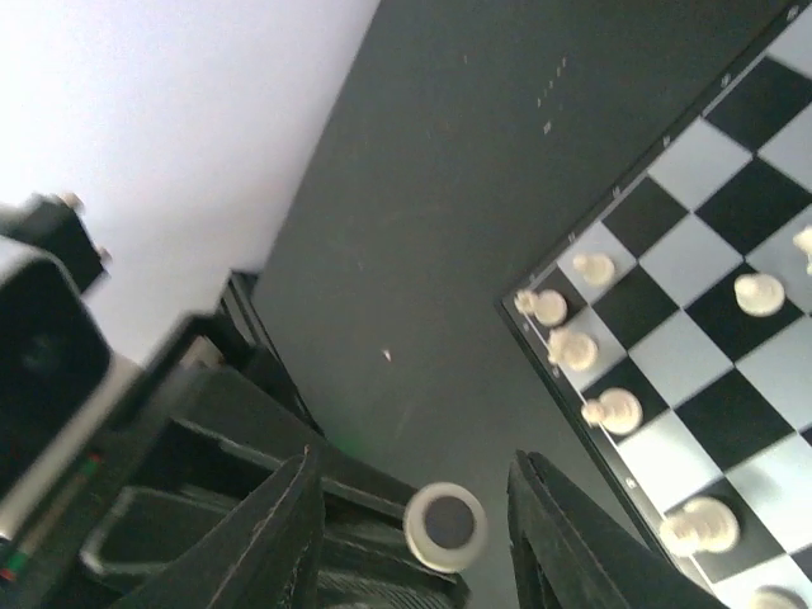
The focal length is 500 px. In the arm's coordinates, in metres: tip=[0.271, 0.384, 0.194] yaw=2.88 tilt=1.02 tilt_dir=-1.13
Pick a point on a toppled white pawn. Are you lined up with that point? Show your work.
Toppled white pawn: at (706, 525)
Going straight down, the gripper lands at: (440, 476)
Error right in the picture ~ 0.002 m
Error up in the picture ~ -0.025 m
Picture right, in the arm's axes = (cos(yaw), sin(yaw)) = (cos(2.88), sin(2.88)) = (-0.966, 0.259)
Picture up, in the arm's axes = (-sin(yaw), cos(yaw)) = (-0.259, -0.966)
Move = error right * picture right + error up * picture up = 0.002 * (-0.966, 0.259) + (-0.025) * (-0.259, -0.966) = (0.005, 0.025) m
New position = tip + move = (0.271, 0.384) + (0.005, 0.025) = (0.276, 0.409) m
Distance to move = sqrt(0.005**2 + 0.025**2) = 0.025 m
Lined up (within 0.02 m)? 0.025 >= 0.02, so no
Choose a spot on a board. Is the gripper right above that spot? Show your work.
Board: at (717, 203)
Going straight down, the gripper lands at: (440, 476)
Error right in the picture ~ 0.020 m
Error up in the picture ~ 0.107 m
Picture right, in the arm's axes = (cos(yaw), sin(yaw)) = (cos(2.88), sin(2.88)) = (-0.966, 0.259)
Picture up, in the arm's axes = (-sin(yaw), cos(yaw)) = (-0.259, -0.966)
Move = error right * picture right + error up * picture up = 0.020 * (-0.966, 0.259) + 0.107 * (-0.259, -0.966) = (-0.047, -0.098) m
New position = tip + move = (0.271, 0.384) + (-0.047, -0.098) = (0.224, 0.286) m
Distance to move = sqrt((-0.047)**2 + (-0.098)**2) = 0.109 m
Lined up (within 0.02 m)? 0.109 >= 0.02, so no
